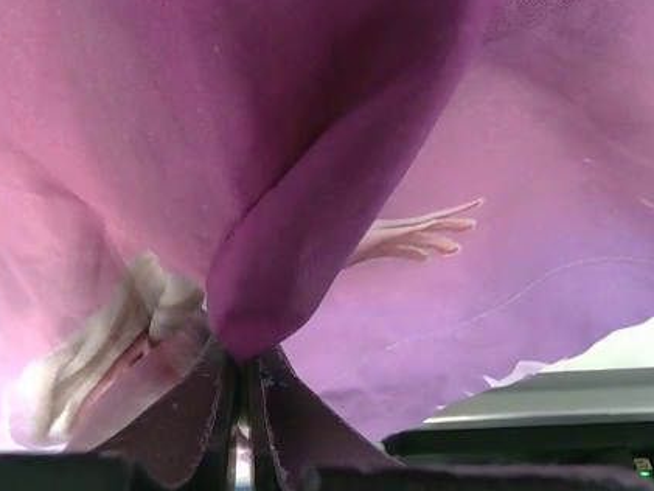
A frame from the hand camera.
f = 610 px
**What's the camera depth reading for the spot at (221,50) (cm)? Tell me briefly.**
I'd say 10.3 cm.

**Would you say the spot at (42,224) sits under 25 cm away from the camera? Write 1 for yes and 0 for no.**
1

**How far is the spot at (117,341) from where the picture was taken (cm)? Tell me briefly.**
The depth is 15.1 cm.

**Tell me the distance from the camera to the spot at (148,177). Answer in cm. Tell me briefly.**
Roughly 11.8 cm.

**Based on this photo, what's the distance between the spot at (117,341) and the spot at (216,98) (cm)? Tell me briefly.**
About 7.5 cm, straight-line.

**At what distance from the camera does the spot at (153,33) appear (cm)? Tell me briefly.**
9.9 cm, roughly.

